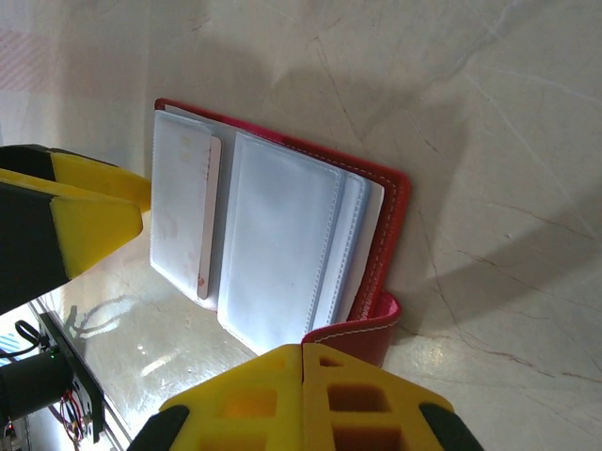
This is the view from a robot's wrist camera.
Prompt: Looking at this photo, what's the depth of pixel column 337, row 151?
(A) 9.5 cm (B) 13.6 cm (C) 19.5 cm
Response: B

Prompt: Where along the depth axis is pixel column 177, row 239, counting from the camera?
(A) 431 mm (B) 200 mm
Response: B

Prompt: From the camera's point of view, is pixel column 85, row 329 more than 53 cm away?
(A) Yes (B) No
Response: B

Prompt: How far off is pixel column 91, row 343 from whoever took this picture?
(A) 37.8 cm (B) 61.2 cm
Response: A

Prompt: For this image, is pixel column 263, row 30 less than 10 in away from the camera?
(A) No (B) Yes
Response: B

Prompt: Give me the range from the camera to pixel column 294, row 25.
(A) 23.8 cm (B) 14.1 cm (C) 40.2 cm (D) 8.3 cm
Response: B

